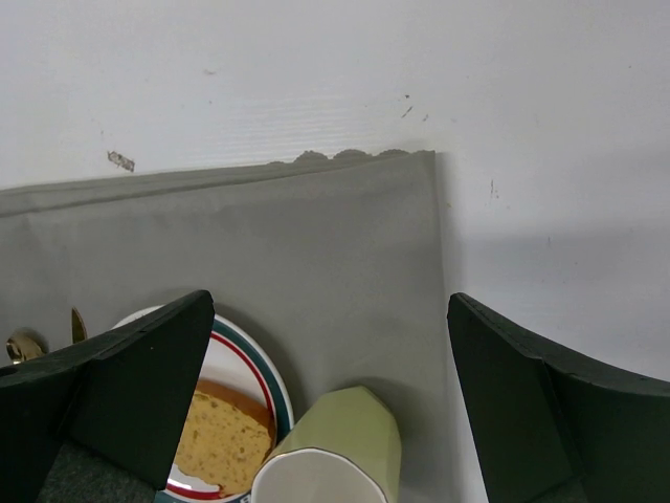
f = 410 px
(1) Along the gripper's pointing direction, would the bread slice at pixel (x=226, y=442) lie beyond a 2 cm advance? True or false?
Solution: False
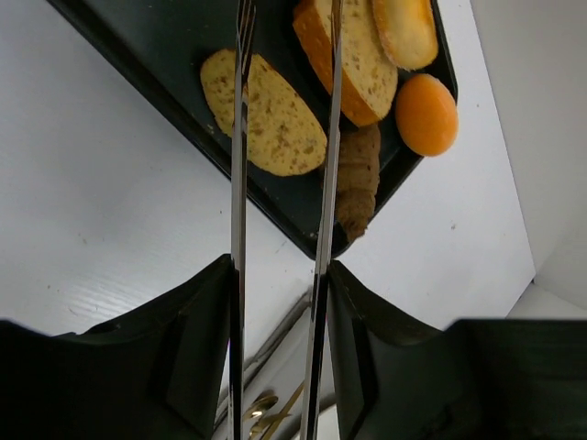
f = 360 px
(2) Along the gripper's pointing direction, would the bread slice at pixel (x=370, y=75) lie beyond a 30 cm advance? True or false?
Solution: False
